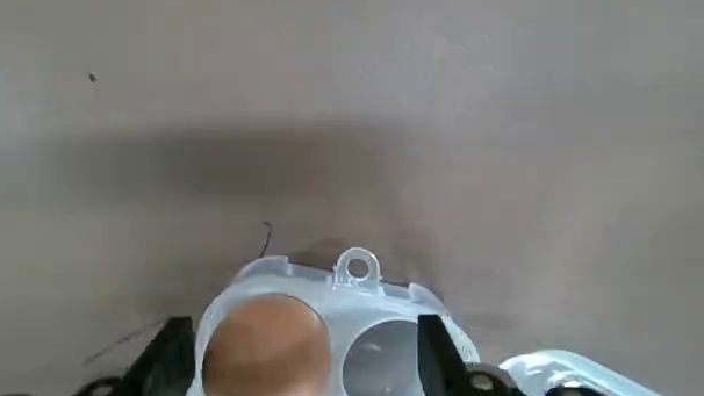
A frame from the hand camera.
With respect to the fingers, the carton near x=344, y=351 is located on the right.
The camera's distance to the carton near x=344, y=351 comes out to 0.16 m.
